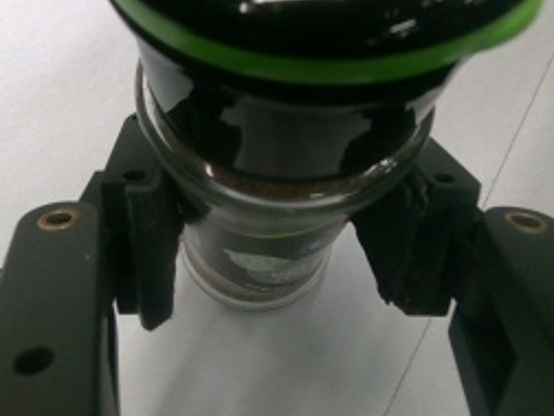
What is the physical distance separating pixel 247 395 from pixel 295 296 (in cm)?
2.8

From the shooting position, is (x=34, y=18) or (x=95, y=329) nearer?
(x=95, y=329)

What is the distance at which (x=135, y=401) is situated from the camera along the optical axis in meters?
0.120

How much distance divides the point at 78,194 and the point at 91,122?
26 mm

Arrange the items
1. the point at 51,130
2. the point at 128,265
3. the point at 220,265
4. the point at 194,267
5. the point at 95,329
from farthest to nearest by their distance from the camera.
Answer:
1. the point at 51,130
2. the point at 194,267
3. the point at 220,265
4. the point at 128,265
5. the point at 95,329

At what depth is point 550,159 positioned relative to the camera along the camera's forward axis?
159 mm

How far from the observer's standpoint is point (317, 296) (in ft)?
0.444

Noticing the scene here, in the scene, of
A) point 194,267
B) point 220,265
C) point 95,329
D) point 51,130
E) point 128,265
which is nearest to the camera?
point 95,329

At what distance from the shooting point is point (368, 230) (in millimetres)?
92

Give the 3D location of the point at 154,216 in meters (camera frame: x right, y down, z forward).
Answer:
(-0.018, 0.001, 0.069)

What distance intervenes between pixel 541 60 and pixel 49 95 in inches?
6.71

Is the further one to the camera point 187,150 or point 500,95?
point 500,95

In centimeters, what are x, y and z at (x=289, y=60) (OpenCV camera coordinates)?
(0.1, -1.1, 3.7)

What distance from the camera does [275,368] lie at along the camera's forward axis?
0.127 metres

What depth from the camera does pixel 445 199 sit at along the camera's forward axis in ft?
0.239

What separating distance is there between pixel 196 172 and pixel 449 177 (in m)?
0.040

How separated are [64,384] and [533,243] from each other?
0.058m

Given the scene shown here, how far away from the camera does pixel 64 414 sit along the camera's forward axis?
39 millimetres

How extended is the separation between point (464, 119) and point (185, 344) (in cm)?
11.3

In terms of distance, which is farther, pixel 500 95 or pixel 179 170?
pixel 500 95

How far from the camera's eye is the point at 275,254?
81 millimetres

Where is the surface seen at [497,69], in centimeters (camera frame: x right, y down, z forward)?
(7.6, -4.8, 17.1)

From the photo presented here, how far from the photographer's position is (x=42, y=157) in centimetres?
14.3
